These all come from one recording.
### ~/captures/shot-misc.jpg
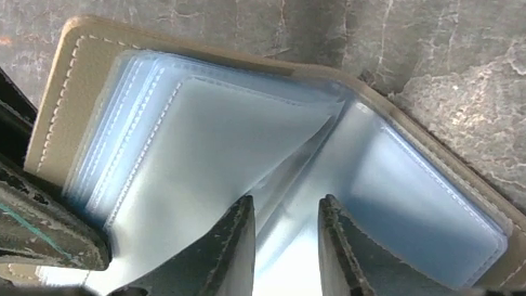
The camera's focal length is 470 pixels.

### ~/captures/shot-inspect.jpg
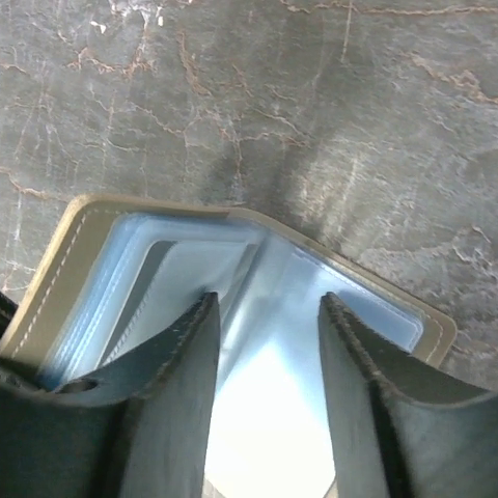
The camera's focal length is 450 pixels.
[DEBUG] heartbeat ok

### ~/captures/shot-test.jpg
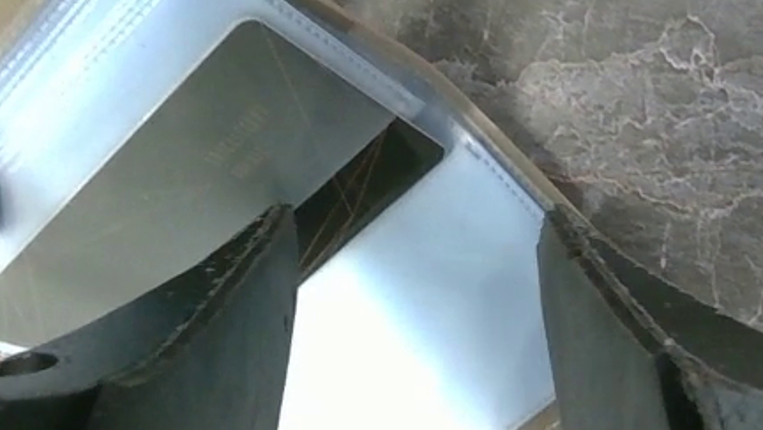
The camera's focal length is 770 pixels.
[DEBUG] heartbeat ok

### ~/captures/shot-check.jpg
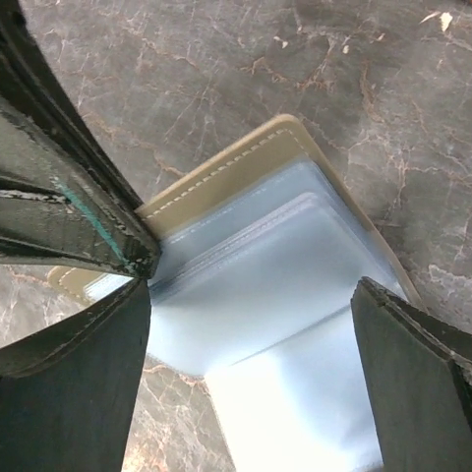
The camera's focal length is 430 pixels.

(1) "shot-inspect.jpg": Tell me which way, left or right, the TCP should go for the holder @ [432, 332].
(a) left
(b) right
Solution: b
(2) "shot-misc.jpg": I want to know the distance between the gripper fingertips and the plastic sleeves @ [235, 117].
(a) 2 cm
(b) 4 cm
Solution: b
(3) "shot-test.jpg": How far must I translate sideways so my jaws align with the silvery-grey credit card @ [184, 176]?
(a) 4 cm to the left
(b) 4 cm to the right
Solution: a
